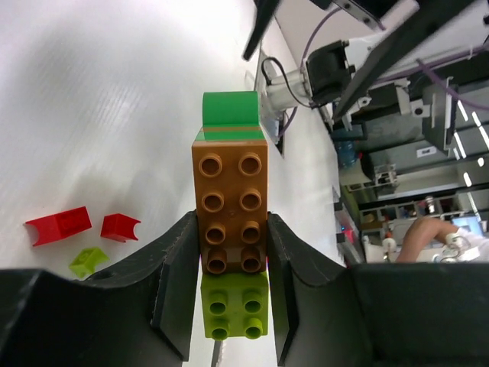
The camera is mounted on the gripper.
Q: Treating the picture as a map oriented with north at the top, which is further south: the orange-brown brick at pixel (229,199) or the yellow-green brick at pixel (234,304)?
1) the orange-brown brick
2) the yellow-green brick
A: 2
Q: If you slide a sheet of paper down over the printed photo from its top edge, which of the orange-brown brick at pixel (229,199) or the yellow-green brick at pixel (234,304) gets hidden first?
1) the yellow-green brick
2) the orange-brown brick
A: 2
